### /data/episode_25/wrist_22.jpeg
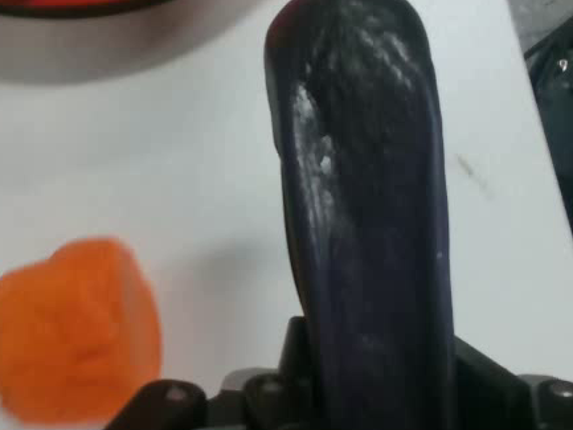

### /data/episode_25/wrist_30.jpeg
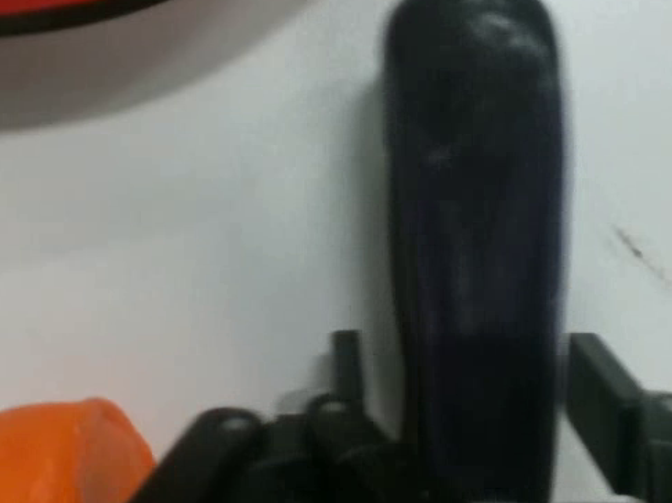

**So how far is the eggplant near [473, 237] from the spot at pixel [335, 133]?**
5.6 cm

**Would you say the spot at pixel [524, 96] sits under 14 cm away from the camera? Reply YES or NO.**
NO

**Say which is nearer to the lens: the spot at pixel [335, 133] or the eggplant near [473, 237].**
the eggplant near [473, 237]

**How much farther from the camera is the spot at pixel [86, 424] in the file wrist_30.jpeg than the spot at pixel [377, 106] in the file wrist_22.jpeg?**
2.7 cm

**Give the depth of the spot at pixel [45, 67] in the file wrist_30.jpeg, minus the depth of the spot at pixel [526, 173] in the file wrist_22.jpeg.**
-10.5 cm

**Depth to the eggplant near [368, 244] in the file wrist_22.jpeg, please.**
15.3 cm

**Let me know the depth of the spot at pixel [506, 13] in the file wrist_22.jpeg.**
33.4 cm

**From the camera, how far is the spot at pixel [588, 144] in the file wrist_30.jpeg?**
22.1 cm

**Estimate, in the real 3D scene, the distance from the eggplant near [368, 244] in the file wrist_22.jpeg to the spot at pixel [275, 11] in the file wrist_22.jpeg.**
19.9 cm

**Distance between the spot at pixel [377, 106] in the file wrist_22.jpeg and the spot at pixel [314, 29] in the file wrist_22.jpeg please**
1.9 cm

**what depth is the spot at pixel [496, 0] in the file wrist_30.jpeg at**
17.8 cm

